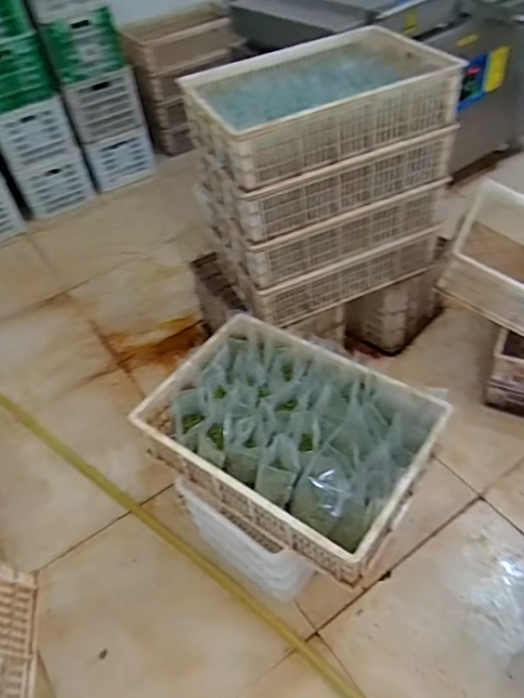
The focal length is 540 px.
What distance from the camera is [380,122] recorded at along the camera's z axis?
1320 mm

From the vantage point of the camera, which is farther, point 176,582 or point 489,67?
point 489,67

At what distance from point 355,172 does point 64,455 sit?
1180 millimetres

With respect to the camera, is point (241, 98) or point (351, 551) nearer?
point (351, 551)

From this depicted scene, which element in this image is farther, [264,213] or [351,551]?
[264,213]

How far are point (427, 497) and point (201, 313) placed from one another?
3.366 ft

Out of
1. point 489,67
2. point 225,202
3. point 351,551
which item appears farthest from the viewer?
point 489,67

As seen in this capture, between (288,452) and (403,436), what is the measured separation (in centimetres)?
24.7

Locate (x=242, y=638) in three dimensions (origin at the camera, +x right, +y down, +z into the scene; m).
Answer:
(-0.050, 0.718, 1.333)

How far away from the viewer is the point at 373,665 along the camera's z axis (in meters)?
1.270

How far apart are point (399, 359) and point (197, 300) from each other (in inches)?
30.69

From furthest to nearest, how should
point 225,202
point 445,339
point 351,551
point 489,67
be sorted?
1. point 489,67
2. point 445,339
3. point 225,202
4. point 351,551

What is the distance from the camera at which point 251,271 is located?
1498 mm

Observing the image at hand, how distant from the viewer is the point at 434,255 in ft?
5.593

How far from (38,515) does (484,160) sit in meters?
2.282

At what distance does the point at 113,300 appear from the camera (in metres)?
2.291

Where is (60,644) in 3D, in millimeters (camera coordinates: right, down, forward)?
(-499, 734, 1334)

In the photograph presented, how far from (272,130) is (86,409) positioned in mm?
1227

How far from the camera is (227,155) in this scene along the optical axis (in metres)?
1.311

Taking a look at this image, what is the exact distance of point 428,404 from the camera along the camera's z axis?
3.974ft

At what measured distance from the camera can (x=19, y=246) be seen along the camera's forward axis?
2.672 metres

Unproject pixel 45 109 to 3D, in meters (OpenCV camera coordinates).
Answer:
(-1.020, -1.129, 2.527)

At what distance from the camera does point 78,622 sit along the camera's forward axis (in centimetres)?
135.8
